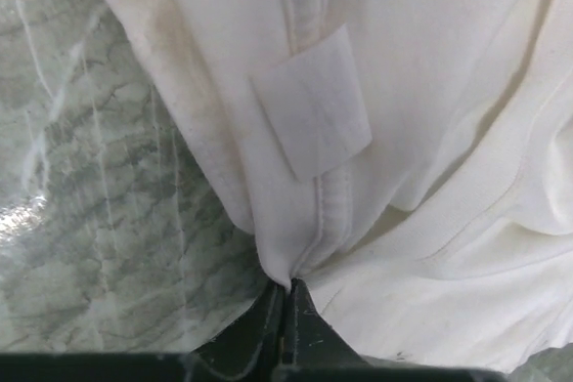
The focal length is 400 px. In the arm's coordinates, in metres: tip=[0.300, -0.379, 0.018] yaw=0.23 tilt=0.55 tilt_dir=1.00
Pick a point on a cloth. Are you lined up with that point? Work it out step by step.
Cloth: pixel (420, 150)
Going straight down, the gripper lands at: (287, 283)
Gap right in the image ≈ 0.036 m
Gap up in the image ≈ 0.053 m
Image right, in the arm's axes = (cos(yaw), sin(yaw)) = (cos(0.23), sin(0.23)) = (0.974, 0.228)
Image up, in the arm's axes = (-sin(yaw), cos(yaw)) = (-0.228, 0.974)
Move = gap right · image right + gap up · image up = 0.036 · (0.974, 0.228) + 0.053 · (-0.228, 0.974) = (0.023, 0.060) m
New position = tip + move = (0.300, -0.379) + (0.023, 0.060) = (0.323, -0.319) m
Length of the move = √(0.023² + 0.060²) = 0.064 m
Lined up (within 0.02 m)? 0.064 ≥ 0.02, so no
